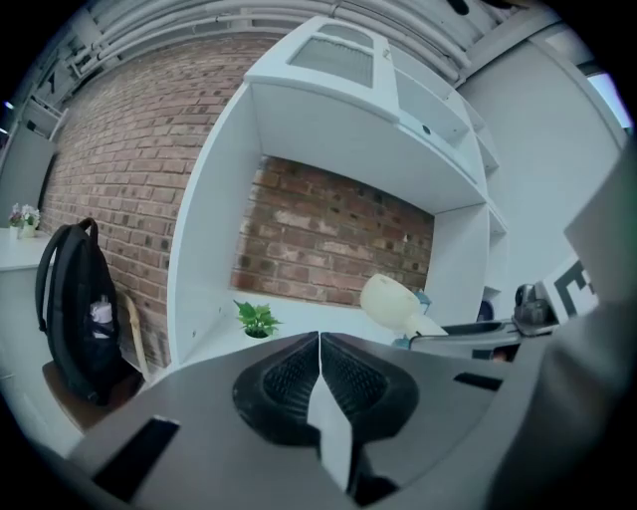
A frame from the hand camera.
Please determine whether point x=278, y=264 is closer to the camera than point x=379, y=152. Return a boolean.
False
i need the depth for point x=254, y=282
Somewhere near 19.1 in.
What's the camera depth reading for point x=367, y=263?
Somewhere near 22.8 in.
What is the distance between the camera and point x=349, y=291?
22.3 in from the camera.
More than 30 in between the camera and point x=321, y=198? Return a boolean.
False
From the camera, how far is point x=298, y=242?
I'd estimate 20.3 in.
